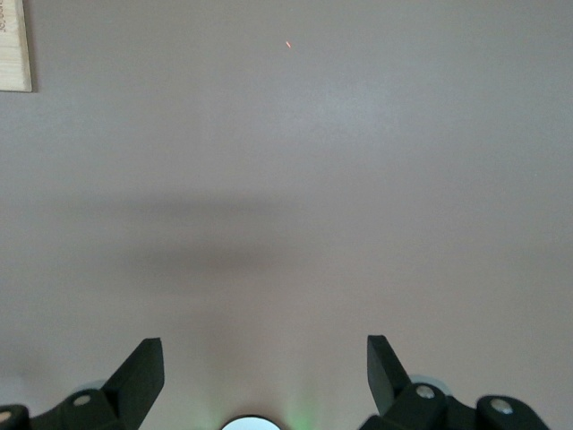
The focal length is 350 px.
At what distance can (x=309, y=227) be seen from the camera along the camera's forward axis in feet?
2.007

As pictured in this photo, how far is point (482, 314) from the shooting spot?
646mm

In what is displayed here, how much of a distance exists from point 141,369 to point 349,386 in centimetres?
63.5

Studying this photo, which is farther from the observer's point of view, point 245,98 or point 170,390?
point 170,390

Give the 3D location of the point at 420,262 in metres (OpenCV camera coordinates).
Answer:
(0.238, 0.082, 0.625)

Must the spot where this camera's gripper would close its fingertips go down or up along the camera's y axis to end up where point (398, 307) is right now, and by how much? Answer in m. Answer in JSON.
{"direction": "down", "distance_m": 0.110}

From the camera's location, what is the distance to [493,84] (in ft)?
1.860

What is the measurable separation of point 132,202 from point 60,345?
317mm

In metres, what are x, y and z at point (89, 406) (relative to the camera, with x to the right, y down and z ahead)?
(-0.058, 0.056, 0.100)

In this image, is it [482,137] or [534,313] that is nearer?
[482,137]

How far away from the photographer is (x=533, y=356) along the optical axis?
26.13 inches

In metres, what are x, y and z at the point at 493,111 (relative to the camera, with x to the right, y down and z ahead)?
(0.343, -0.176, 0.575)

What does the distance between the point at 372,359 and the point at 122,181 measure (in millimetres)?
567

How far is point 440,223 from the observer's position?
0.612 metres

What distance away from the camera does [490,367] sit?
2.190 ft

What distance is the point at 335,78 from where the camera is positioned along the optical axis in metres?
0.563

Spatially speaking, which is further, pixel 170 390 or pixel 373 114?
pixel 170 390

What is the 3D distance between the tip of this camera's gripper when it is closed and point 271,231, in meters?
0.450

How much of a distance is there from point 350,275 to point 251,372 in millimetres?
270

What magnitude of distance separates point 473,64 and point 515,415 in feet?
1.995

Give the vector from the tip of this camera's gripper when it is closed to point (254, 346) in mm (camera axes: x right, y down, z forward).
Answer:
(-54, 186, 491)

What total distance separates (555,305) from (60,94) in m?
0.953

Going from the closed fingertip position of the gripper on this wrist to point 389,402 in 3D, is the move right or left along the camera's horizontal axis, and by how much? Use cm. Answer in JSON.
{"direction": "right", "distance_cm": 4.5}

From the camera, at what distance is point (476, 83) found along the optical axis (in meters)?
0.567

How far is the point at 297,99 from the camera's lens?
1.869ft
